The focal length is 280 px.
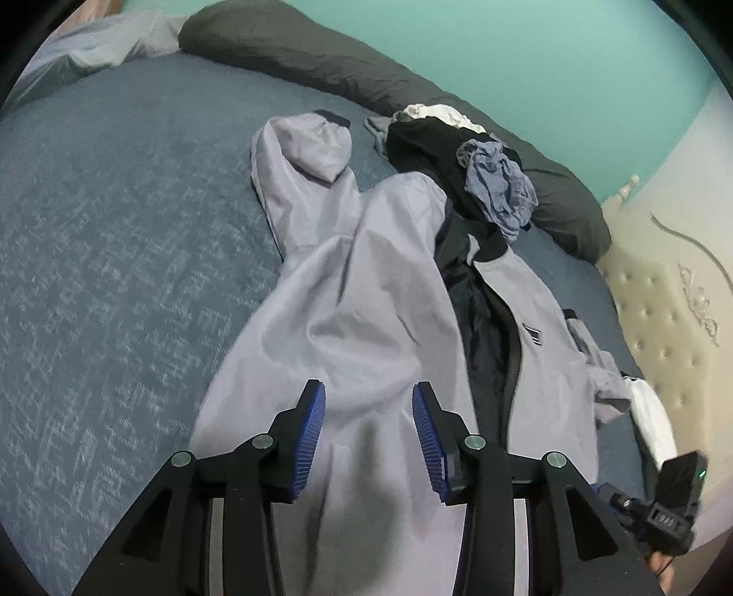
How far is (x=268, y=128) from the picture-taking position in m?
0.280

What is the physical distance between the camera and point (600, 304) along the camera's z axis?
803 mm

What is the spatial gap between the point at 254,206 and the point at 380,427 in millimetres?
239

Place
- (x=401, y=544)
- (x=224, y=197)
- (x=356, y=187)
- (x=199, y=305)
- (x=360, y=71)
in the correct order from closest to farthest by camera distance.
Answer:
(x=401, y=544) < (x=199, y=305) < (x=224, y=197) < (x=356, y=187) < (x=360, y=71)

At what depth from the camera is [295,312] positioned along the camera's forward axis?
0.593 ft

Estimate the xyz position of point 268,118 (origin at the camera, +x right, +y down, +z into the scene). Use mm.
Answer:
(-181, -355, 406)

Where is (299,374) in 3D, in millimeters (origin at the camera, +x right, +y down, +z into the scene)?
(-40, 38, 161)

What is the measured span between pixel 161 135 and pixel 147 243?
8.55 inches

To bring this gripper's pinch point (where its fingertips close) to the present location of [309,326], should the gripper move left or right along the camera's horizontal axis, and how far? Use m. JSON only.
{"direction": "left", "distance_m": 0.038}

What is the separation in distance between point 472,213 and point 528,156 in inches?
23.08

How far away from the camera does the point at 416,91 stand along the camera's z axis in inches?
26.66

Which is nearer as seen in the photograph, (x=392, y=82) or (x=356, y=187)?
(x=356, y=187)

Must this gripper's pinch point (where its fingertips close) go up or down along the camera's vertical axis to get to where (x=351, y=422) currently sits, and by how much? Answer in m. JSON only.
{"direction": "down", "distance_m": 0.038}

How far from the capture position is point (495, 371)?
0.289 meters

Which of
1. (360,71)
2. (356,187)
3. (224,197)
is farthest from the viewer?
(360,71)

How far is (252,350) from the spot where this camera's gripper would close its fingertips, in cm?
6.9

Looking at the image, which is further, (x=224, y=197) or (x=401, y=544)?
(x=224, y=197)

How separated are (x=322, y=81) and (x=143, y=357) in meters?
0.861

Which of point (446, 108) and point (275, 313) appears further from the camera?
point (446, 108)

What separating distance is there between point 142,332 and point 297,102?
62.3 cm

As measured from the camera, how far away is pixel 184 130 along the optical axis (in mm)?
277

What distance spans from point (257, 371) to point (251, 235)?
146mm

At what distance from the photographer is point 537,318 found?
39.0 cm

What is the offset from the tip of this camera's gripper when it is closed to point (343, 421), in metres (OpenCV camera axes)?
(-0.014, 0.036, 0.041)

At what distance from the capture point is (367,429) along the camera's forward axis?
0.575ft

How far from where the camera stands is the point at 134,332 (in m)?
0.142

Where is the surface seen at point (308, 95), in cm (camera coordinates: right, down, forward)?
(-15.5, -57.0, 57.5)
